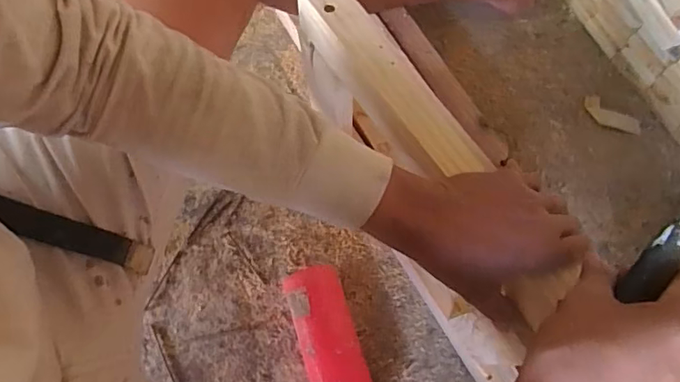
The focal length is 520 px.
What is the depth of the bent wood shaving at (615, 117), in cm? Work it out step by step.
Endpoints: (583, 100), (640, 133)
True span ≈ 9.0 cm
Span in the image = √((640 − 583)² + (133 − 100)²) = 66 px
Distance from the camera = focal length × true span / span in the image = 520 × 9.0 / 66 = 70.9 cm
